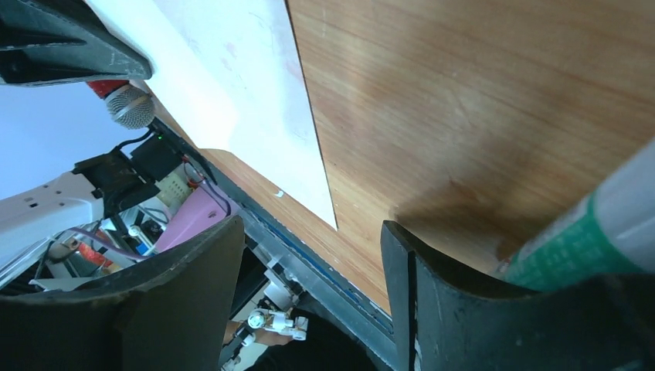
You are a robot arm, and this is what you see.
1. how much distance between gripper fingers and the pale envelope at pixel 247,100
7.3 centimeters
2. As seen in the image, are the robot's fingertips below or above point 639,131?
below
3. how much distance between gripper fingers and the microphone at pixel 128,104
34.0 centimeters
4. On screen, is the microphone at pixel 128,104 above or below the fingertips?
above
